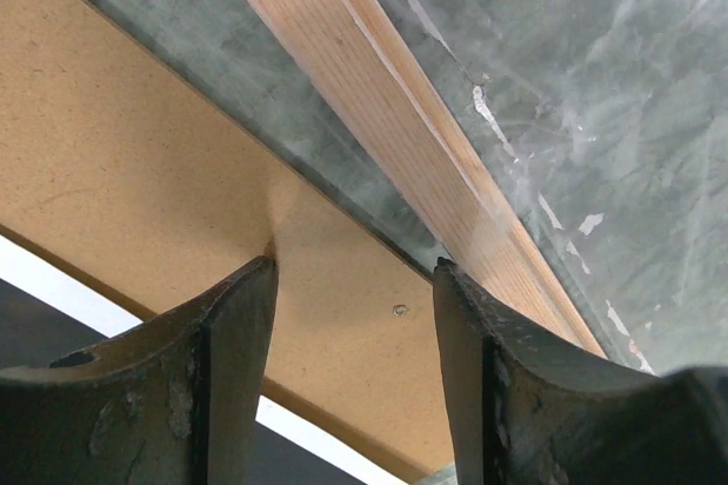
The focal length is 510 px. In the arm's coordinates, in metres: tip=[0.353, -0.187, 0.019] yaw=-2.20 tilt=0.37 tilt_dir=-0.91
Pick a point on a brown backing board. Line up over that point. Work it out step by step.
Brown backing board: pixel (37, 117)
Going straight down, the gripper lands at: (351, 250)
Gap right in the picture ≈ -0.077 m
Gap up in the picture ≈ 0.046 m
Picture right, in the arm's axes = (cos(yaw), sin(yaw)) = (cos(-2.20), sin(-2.20)) = (-0.589, -0.808)
Picture up, in the arm's axes = (-sin(yaw), cos(yaw)) = (0.808, -0.589)
Move = gap right × picture right + gap up × picture up = -0.077 × (-0.589, -0.808) + 0.046 × (0.808, -0.589) = (0.083, 0.035) m
New position = tip + move = (0.353, -0.187) + (0.083, 0.035) = (0.436, -0.152) m
Distance to move = √(0.083² + 0.035²) = 0.090 m
Already lined up (within 0.02 m)? 0.090 ≥ 0.02, so no
